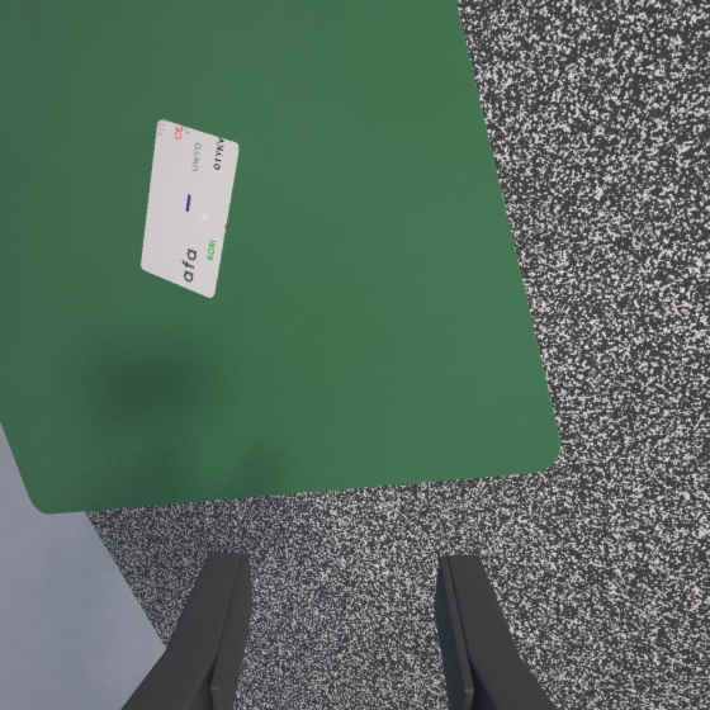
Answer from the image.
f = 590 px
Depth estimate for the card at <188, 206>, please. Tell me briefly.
That's 32.5cm.
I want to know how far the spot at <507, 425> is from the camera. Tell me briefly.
I'd say 28.1cm.
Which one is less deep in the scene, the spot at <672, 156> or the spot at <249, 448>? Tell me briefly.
That's the spot at <672, 156>.
